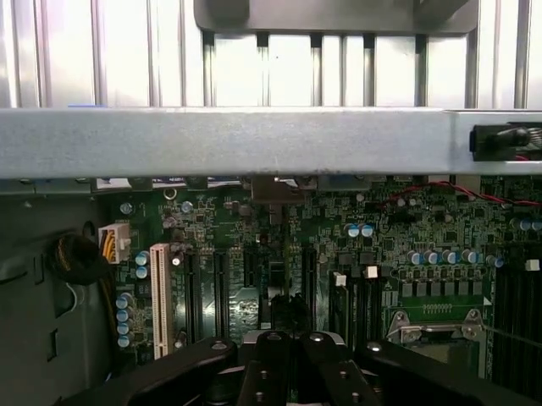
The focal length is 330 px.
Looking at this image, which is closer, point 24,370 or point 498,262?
point 24,370

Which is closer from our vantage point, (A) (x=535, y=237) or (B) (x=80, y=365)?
(B) (x=80, y=365)

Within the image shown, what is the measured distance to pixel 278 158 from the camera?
3.17 inches

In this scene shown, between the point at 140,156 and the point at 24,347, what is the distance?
0.449 feet

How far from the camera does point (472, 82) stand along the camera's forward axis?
253 millimetres

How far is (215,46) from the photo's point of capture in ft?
0.793

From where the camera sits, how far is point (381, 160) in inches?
3.24

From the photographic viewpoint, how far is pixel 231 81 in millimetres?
243

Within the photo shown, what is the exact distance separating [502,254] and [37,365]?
0.299 meters

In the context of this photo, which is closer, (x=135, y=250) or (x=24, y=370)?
(x=24, y=370)

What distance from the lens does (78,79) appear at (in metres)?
0.236

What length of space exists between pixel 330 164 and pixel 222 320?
0.186m

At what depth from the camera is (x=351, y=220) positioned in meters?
0.236

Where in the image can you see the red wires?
(435, 183)

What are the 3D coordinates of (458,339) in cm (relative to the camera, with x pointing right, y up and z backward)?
(13.9, -9.8, -24.3)

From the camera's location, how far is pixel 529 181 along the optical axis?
0.240m

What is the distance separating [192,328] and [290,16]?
23.4 cm

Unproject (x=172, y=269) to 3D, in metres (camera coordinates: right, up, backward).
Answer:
(-0.068, -0.043, -0.231)
